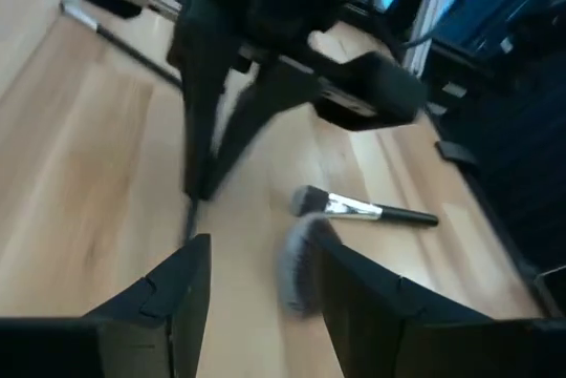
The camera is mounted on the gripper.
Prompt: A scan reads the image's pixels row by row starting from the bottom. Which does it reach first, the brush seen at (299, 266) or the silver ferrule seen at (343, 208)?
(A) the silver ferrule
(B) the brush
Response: B

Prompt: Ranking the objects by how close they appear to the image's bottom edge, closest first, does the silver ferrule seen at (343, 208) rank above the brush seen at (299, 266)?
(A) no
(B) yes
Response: A

